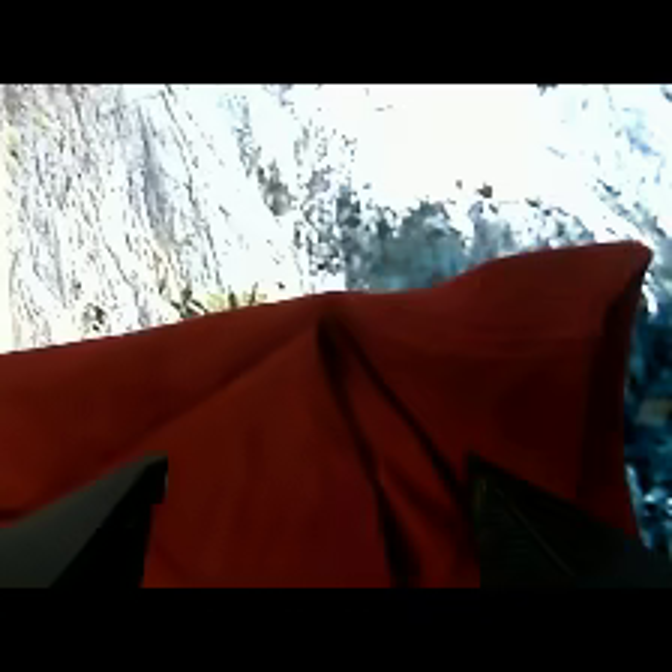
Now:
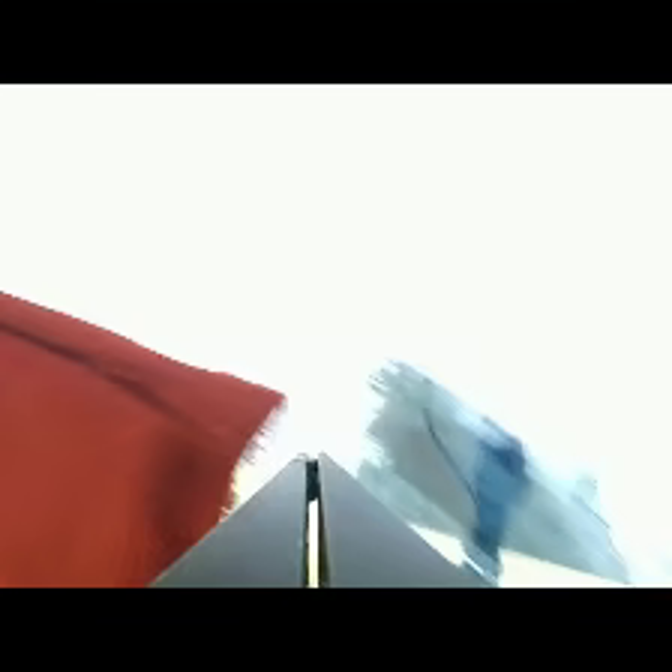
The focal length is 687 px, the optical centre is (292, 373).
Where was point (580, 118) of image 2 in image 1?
out of view
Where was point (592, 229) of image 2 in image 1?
out of view
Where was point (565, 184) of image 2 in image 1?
out of view
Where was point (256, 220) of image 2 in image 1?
[195, 101]
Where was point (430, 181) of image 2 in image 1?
out of view
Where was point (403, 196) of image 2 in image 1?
out of view
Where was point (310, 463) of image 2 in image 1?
on the gripper
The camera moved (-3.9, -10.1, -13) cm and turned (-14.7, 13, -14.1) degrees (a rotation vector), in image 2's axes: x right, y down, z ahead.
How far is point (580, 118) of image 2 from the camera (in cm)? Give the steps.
In image 1: out of view, so can't triangulate
Depth ≈ 30.1 cm
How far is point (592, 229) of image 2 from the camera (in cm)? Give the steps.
In image 1: out of view, so can't triangulate
Depth ≈ 30.6 cm
